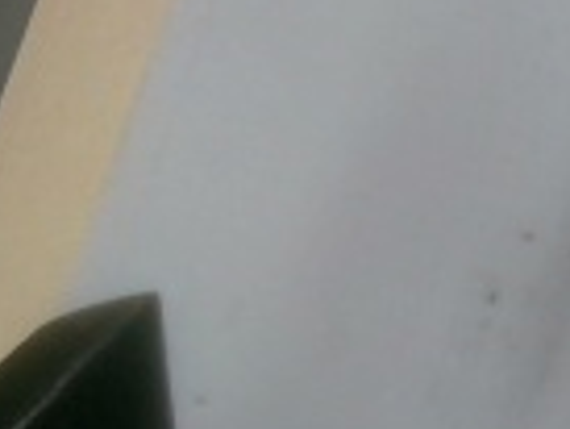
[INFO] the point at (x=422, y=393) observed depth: 0.405 metres
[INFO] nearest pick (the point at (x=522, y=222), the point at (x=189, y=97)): the point at (x=522, y=222)
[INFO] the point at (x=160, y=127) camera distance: 0.483 metres
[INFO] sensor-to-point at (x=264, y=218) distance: 0.451 metres
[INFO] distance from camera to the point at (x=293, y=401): 0.427 metres
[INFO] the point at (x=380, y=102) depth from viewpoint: 0.440 metres
